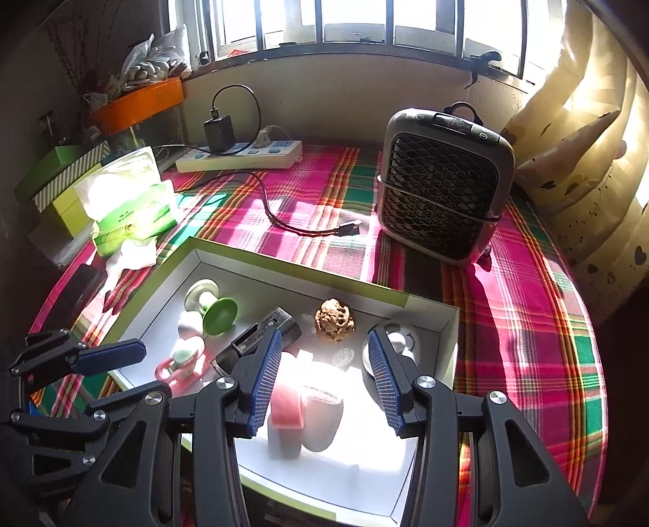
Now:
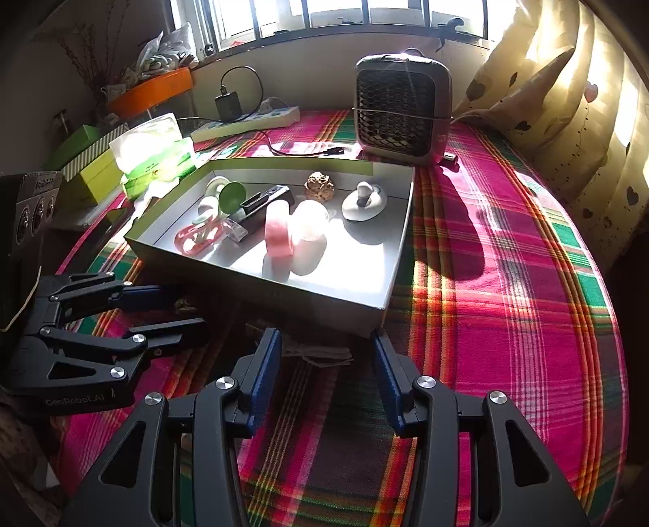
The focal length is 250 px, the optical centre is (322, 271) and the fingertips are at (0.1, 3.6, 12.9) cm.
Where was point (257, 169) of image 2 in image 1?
[253, 265]
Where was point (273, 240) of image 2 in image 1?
[281, 420]
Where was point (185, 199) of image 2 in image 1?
[162, 290]
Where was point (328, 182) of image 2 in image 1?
[348, 322]
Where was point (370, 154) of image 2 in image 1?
[393, 240]
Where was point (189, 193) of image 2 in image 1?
[167, 283]
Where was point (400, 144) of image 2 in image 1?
[435, 241]
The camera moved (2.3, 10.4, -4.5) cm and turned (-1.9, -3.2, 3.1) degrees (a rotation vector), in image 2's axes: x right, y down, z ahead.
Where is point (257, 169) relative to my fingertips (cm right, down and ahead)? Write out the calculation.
In image 1: (253, 265)
Lens distortion: too large to triangulate
Depth ≈ 25.2 cm
Right of the camera ≈ -7.2 cm
Down from the camera ≈ -11.3 cm
From the fingertips = (right, down, depth) - fingertips = (-7.2, -11.3, 25.2) - (0.1, 3.6, 12.9) = (-7.3, -14.9, 12.3) cm
Is that point where the fingertips would close? no
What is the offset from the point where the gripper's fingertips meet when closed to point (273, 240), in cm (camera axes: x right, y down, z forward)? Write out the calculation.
In image 1: (281, 420)
Lens distortion: too large to triangulate
Depth ≈ 17.3 cm
Right of the camera = (x - centre x) · depth / focal length = (273 - 322) · 17.3 / 250 = -3.4 cm
Down from the camera = (y - centre y) · depth / focal length = (240 - 271) · 17.3 / 250 = -2.1 cm
From the fingertips = (right, down, depth) - fingertips = (-3.4, -2.1, 17.3) - (0.1, 3.6, 12.9) = (-3.5, -5.7, 4.4) cm
Is that point where the fingertips would close? no
